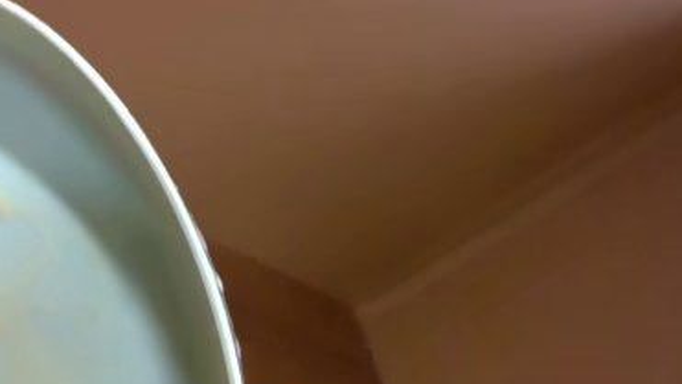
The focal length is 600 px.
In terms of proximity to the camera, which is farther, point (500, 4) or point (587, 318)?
point (587, 318)

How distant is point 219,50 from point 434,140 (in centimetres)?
29.7

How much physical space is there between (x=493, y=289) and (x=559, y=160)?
0.618 ft

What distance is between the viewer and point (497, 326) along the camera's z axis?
813 mm

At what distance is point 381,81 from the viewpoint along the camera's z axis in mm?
627

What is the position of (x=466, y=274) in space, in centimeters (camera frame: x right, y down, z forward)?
(16.8, 11.5, 86.1)

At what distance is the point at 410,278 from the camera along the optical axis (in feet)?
2.956

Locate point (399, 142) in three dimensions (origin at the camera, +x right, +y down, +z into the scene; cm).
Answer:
(6.4, -5.7, 70.5)

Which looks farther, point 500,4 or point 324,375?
point 324,375

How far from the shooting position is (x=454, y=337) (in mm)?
837

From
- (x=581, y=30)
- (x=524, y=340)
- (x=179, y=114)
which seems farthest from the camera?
(x=524, y=340)

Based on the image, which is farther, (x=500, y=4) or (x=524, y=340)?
(x=524, y=340)

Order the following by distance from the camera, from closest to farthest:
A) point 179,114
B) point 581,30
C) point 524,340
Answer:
1. point 179,114
2. point 581,30
3. point 524,340

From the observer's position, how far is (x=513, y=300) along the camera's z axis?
2.670 ft

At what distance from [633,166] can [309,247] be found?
0.412 meters

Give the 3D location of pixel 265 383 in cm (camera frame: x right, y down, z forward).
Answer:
(-8.3, 20.7, 63.8)

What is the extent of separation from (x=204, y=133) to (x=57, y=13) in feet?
0.622

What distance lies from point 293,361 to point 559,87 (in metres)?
0.444

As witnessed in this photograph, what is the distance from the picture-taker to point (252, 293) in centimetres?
73.4

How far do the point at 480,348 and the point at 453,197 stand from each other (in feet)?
0.657

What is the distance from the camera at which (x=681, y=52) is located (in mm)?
754

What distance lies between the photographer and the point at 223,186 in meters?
0.662

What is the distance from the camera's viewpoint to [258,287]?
29.68 inches
